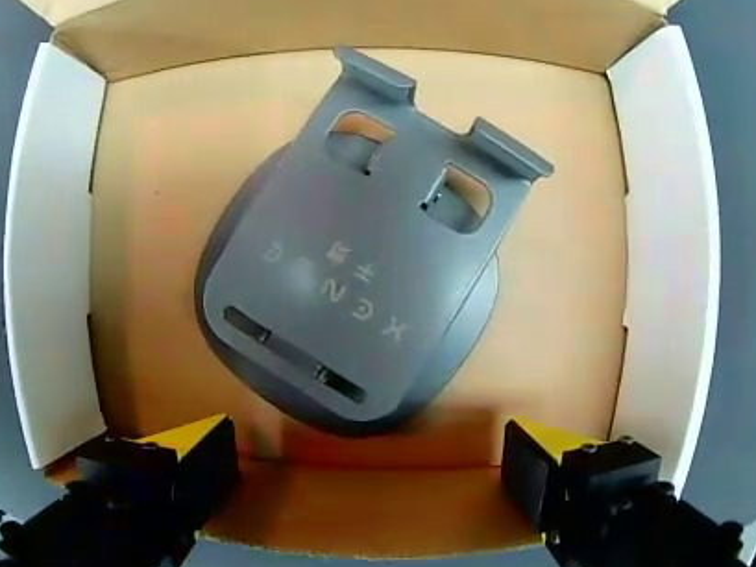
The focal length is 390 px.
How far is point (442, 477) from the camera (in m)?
0.108
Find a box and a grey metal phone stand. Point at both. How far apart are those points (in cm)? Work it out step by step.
Box: at (50, 259), depth: about 9.5 cm
Grey metal phone stand: at (352, 285), depth: about 9.1 cm
Gap in the image plane: about 10.0 cm
Depth gap = 9.5 - 9.1 = 0.4 cm
Total distance = sqrt(gap in the image plane^2 + depth gap^2) = sqrt(10.0^2 + 0.4^2) = 10.0 cm
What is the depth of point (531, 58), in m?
0.103
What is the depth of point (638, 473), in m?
0.058
